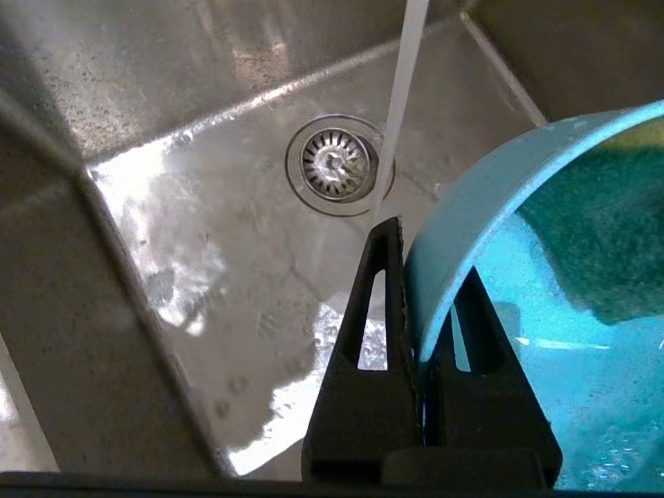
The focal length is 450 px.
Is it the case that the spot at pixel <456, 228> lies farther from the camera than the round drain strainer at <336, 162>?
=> No
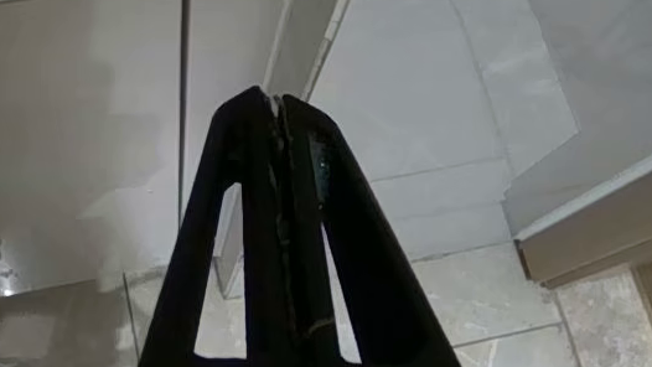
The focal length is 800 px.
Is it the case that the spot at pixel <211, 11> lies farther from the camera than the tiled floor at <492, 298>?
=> No
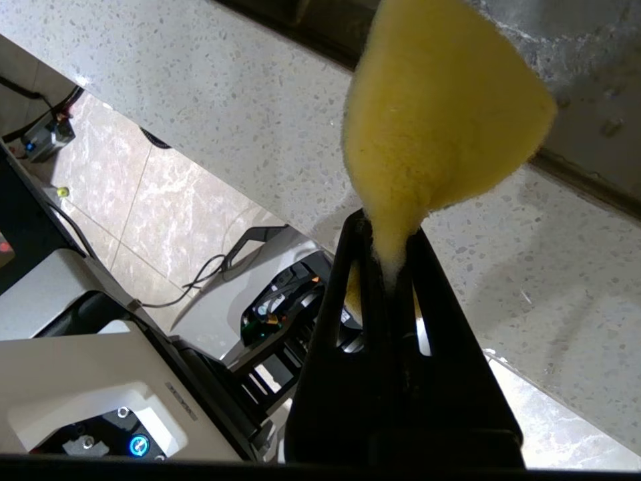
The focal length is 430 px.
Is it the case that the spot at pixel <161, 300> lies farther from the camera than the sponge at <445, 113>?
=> Yes
